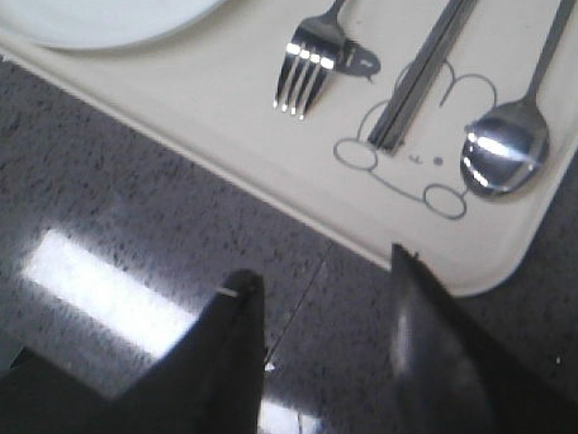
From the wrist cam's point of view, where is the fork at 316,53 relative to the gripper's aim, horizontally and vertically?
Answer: 0.2 in left, 0.2 in up
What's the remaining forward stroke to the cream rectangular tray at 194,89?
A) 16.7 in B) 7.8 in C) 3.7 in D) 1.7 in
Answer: B
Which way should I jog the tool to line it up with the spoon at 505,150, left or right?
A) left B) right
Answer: B
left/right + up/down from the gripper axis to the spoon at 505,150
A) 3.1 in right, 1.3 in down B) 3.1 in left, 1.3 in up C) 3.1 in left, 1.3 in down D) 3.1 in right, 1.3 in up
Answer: A
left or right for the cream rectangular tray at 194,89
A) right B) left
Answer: B
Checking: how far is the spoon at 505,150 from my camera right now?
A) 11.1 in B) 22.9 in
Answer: A
